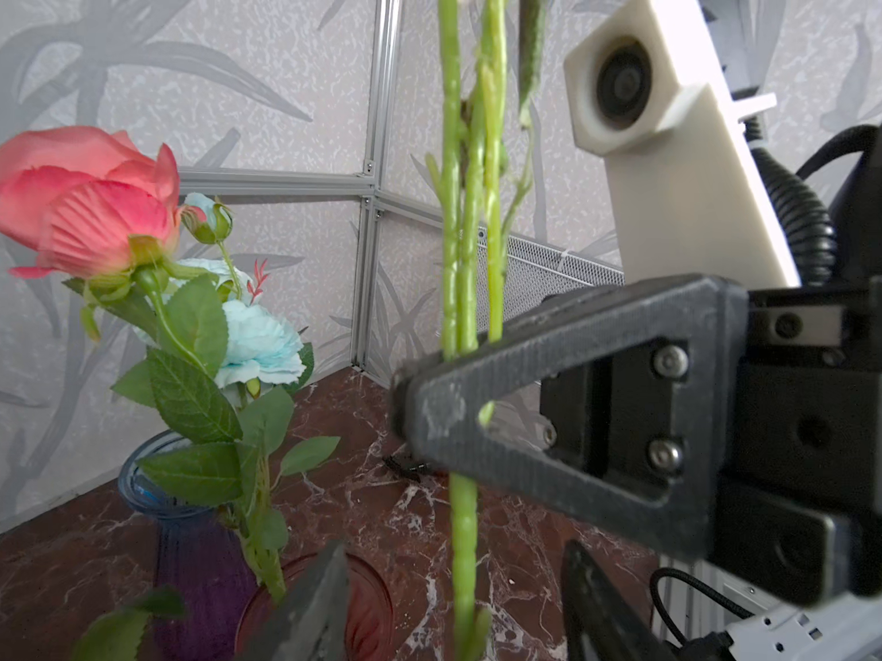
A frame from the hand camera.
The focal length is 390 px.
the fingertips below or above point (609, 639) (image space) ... above
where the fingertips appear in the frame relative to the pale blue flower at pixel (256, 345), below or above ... below
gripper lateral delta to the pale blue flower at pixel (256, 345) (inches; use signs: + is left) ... 4.4
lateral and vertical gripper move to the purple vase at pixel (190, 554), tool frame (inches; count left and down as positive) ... (9.1, 8.8)
